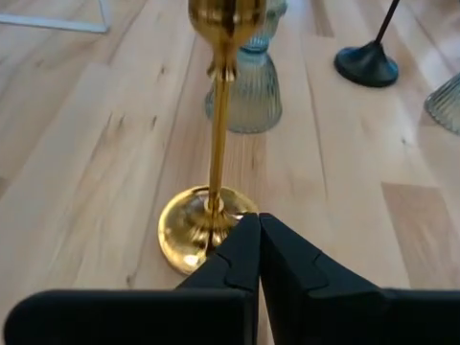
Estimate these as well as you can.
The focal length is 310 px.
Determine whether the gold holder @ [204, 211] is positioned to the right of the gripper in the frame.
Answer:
no
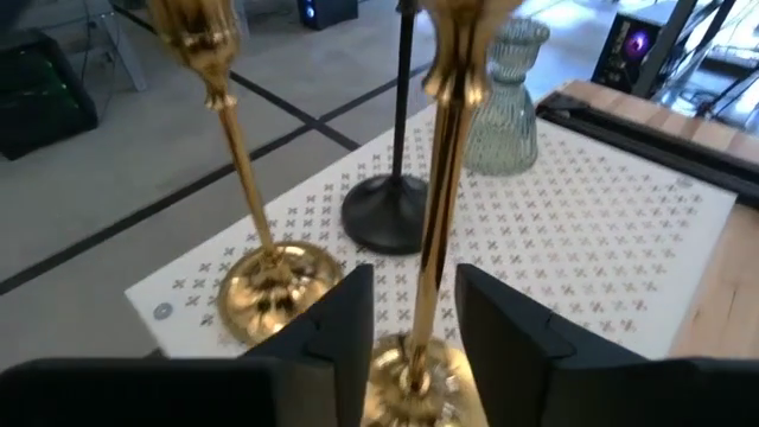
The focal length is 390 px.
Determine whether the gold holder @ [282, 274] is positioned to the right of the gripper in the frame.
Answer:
no
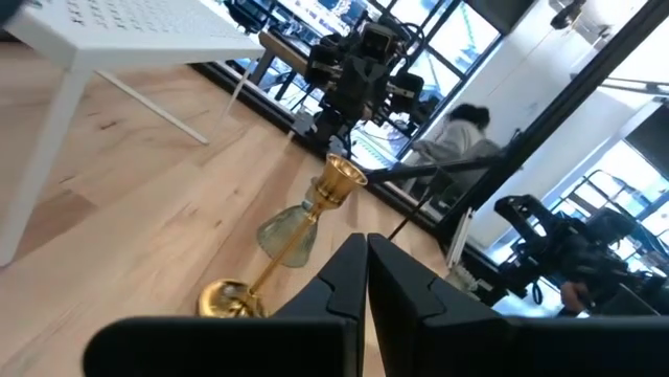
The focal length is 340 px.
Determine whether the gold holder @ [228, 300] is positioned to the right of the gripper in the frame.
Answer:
no
